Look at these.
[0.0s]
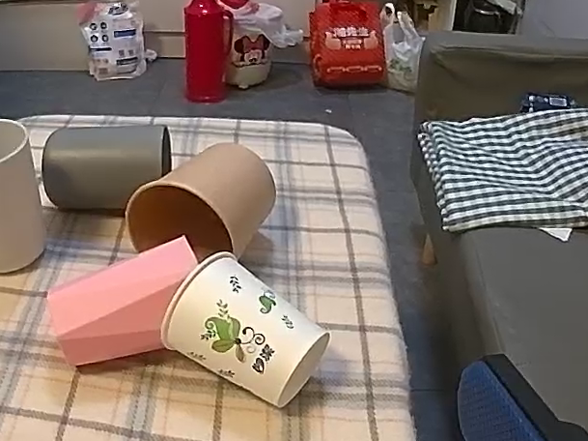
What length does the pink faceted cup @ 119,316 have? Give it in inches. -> 3.2 inches
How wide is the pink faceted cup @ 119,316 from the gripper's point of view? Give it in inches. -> 2.3 inches
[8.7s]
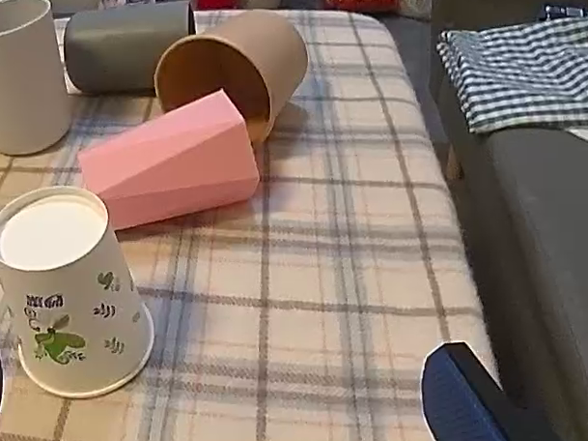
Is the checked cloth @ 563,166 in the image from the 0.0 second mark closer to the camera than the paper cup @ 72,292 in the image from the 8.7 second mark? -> no
